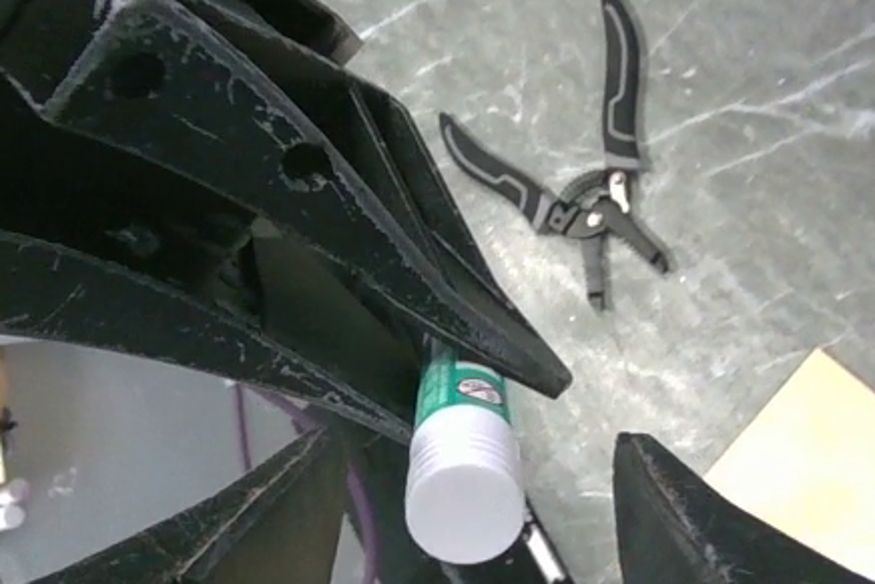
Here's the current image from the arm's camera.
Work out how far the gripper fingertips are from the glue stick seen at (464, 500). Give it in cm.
Around 1.1 centimetres to the glue stick seen at (464, 500).

